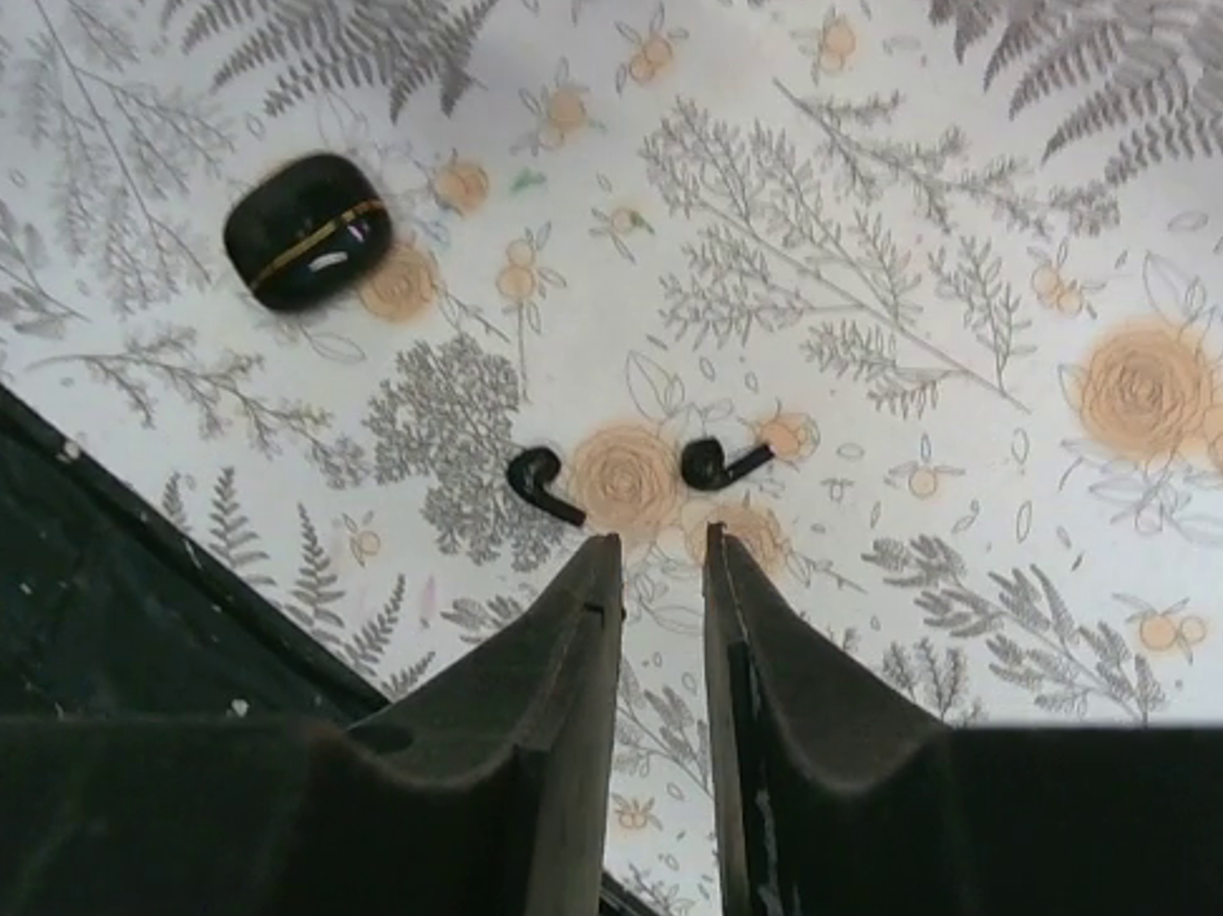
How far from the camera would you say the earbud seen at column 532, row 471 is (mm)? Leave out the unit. 323
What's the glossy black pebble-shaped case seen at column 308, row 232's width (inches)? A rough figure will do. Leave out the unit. 2
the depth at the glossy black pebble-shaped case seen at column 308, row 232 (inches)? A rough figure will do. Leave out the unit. 12
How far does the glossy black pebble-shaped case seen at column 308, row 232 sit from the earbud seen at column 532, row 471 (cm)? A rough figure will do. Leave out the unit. 11
